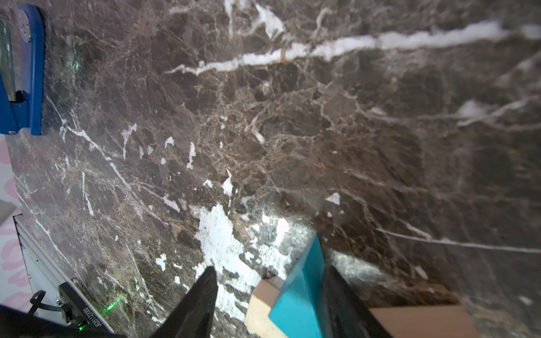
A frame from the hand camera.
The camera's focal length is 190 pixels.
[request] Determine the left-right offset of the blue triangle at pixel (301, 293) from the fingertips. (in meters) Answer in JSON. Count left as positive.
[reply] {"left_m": -0.015}
